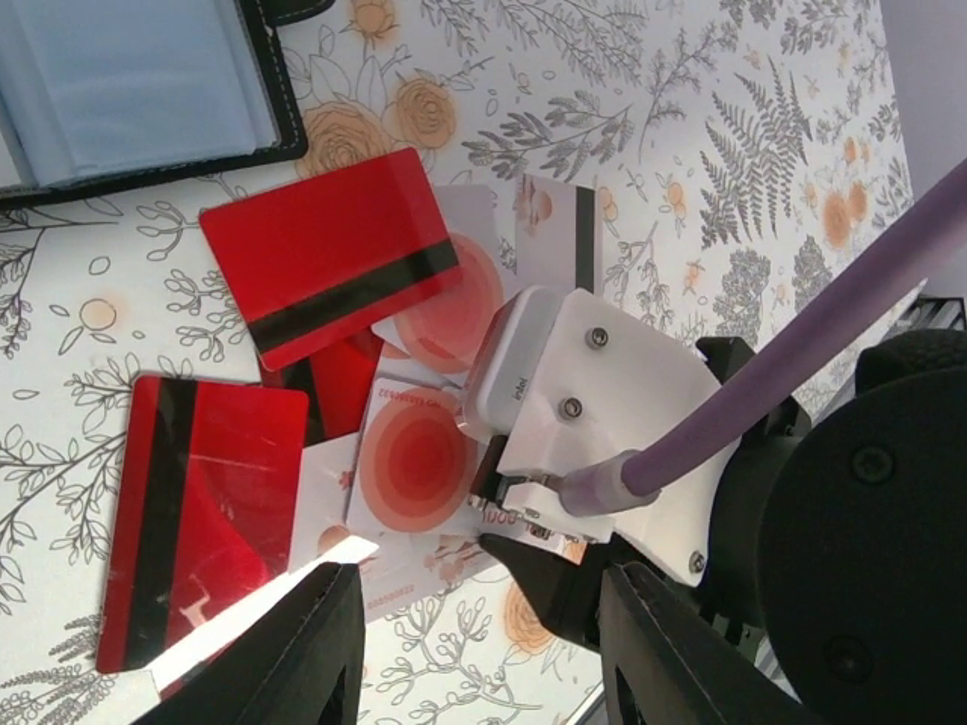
If a tag for the gripper must sit beside it facing away from the red card at <334, 252>, should it go on the gripper's right or left side?
[a] left
[b] right
[b]
With a left-right mirroring error, which side of the gripper would the red card at <334, 252> show up on in the camera image, left or right?
[a] left
[b] right
[b]
